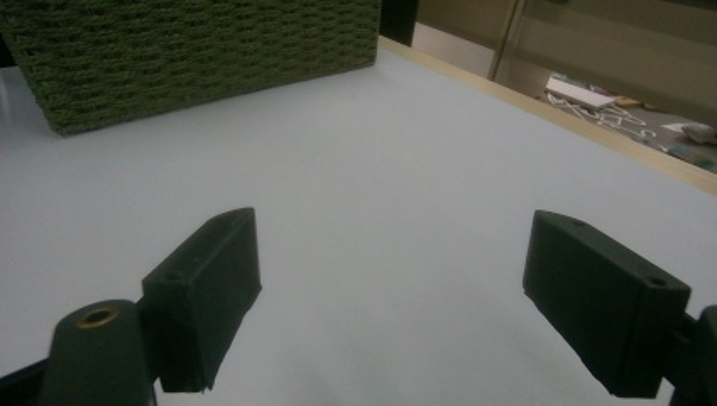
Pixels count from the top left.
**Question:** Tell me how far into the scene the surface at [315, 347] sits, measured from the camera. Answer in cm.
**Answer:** Maybe 19.0 centimetres.

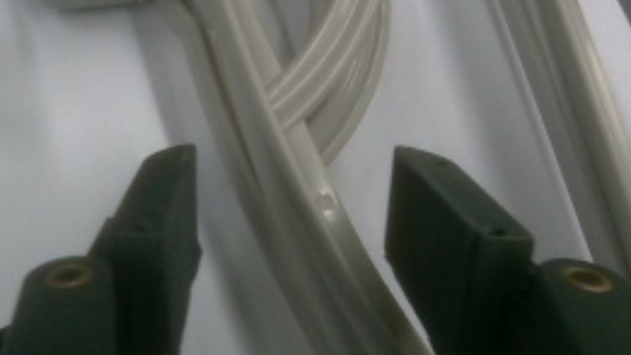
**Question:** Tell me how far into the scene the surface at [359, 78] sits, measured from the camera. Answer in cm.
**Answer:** Maybe 13.9 centimetres.

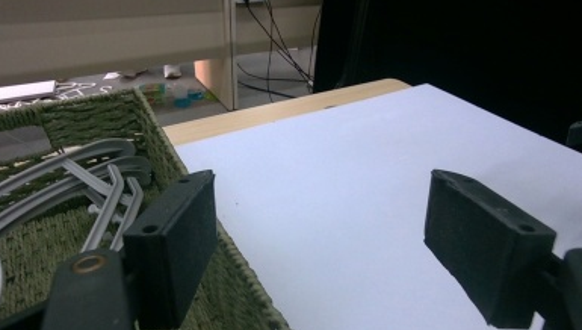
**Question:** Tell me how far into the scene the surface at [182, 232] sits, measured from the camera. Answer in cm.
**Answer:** Maybe 7.6 centimetres.

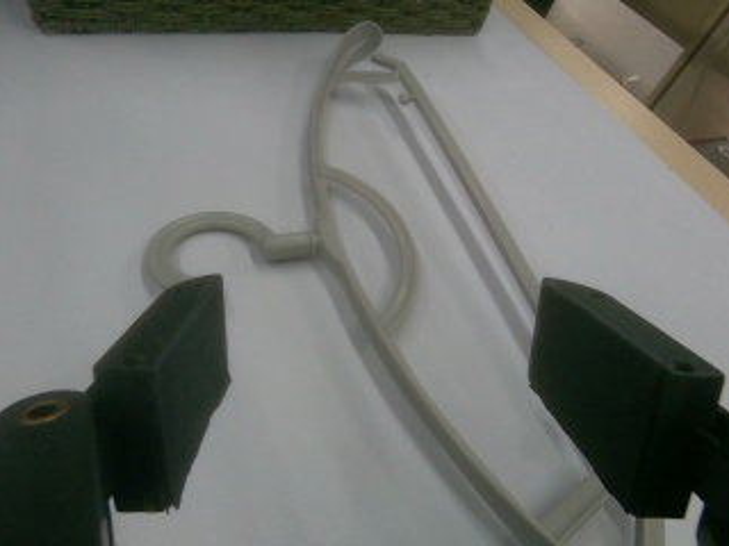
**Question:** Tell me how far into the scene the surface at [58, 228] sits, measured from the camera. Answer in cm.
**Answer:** Maybe 23.3 centimetres.

